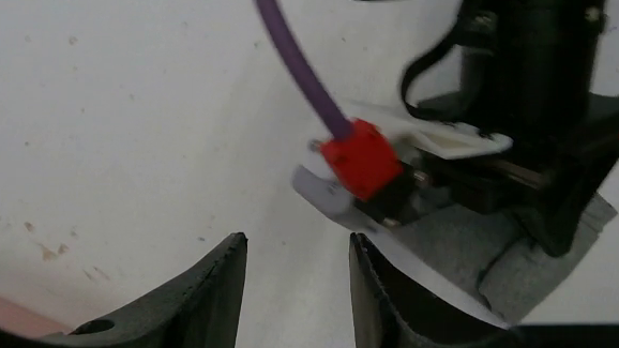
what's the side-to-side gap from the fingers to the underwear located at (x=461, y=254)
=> Right: 9.9 centimeters
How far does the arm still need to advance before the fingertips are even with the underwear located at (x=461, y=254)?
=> 6.0 centimeters
